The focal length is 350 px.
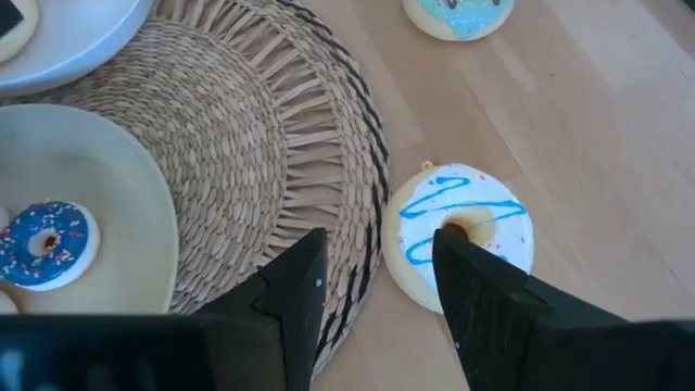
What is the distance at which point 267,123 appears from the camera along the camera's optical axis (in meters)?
0.239

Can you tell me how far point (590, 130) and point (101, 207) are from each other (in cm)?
32.1

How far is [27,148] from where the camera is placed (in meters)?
0.219

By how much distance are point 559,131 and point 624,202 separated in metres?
0.060

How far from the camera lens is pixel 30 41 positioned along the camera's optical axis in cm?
25.3

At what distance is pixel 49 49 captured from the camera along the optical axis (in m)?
0.252

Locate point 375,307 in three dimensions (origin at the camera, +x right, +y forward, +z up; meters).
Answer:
(0.015, 0.203, -0.065)

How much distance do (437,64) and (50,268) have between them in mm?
270

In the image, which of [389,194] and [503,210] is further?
[389,194]

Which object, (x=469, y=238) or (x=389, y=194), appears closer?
(x=469, y=238)

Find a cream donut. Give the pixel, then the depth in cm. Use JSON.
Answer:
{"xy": [508, 230], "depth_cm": 18.7}

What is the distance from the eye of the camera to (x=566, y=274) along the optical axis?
8.25 inches

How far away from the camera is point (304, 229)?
0.705 ft

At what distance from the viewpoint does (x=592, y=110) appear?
24.4cm

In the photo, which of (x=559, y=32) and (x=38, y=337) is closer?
(x=38, y=337)

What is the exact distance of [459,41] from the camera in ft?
0.865

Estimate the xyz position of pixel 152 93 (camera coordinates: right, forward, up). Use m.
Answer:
(-0.138, 0.247, 0.072)

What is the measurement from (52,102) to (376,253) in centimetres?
24.7
